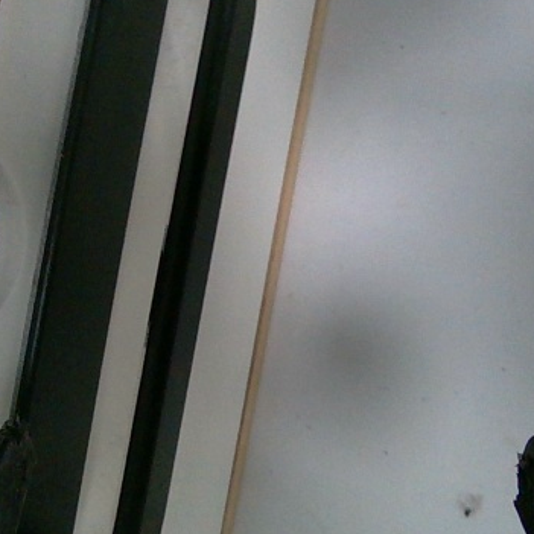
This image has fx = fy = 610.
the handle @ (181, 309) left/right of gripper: left
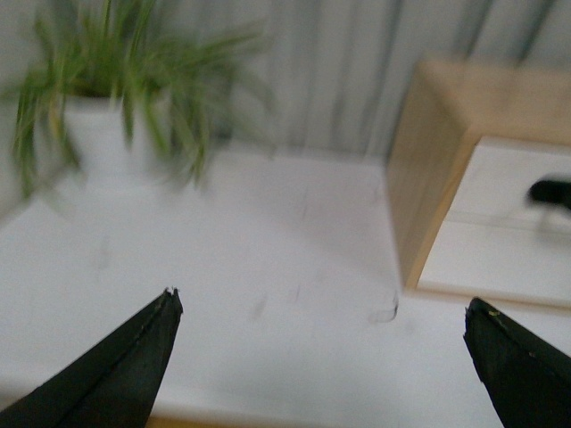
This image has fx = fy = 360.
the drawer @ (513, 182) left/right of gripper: right
